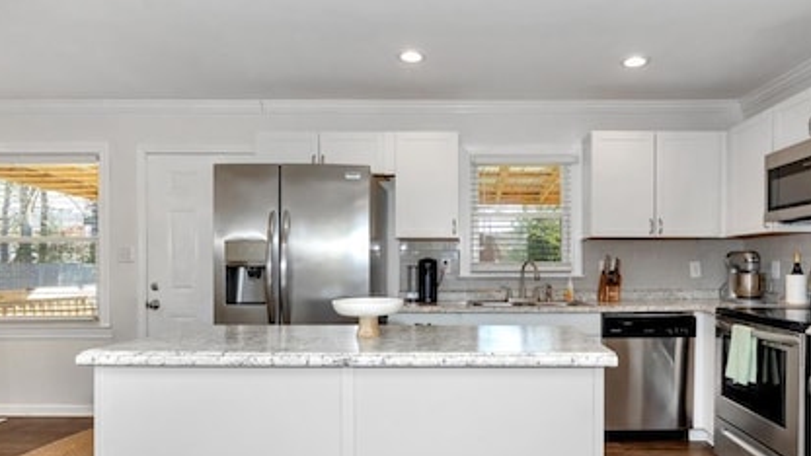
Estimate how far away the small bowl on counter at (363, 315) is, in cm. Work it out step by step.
Opposite edges: (331, 303), (403, 303)
Real size ≈ 24.5 cm
Size in pixels = 403 - 331 = 72 px
Focal length ≈ 610 px
Depth = focal length * real size / size in pixels = 610 * 24.5 / 72 = 207.6 cm
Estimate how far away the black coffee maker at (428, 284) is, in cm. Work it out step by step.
Opposite edges: (429, 257), (428, 305)
Real size ≈ 34.0 cm
Size in pixels = sqrt((429 - 428)^2 + (305 - 257)^2) = 48 px
Depth = focal length * real size / size in pixels = 610 * 34.0 / 48 = 432.1 cm
